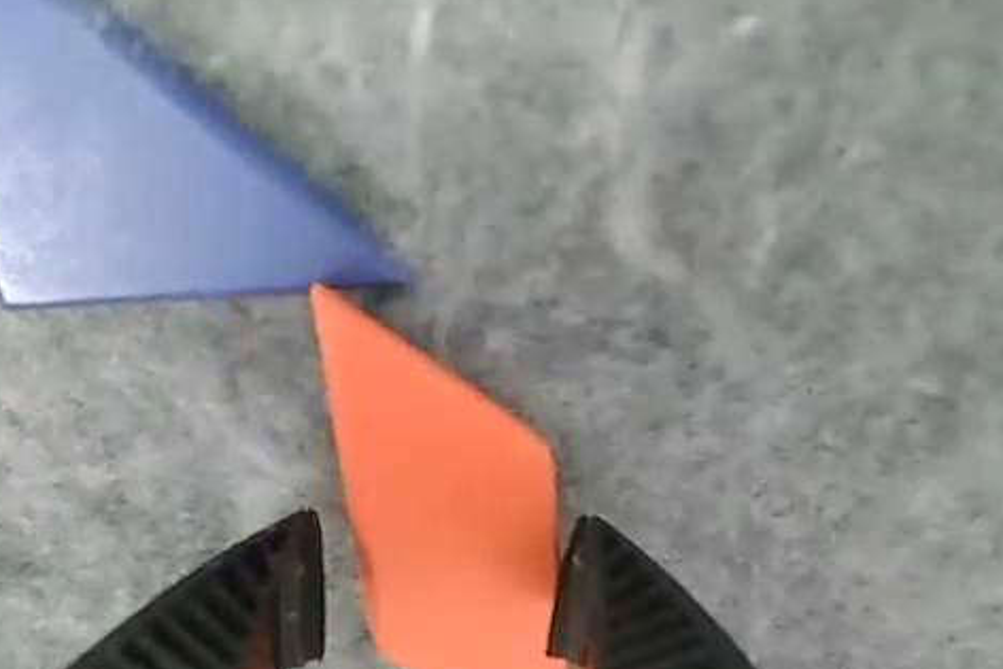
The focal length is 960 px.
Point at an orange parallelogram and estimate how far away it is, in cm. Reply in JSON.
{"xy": [445, 489], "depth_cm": 11.8}
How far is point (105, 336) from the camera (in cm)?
12.1
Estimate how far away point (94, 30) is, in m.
0.10
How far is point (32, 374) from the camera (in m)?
0.12
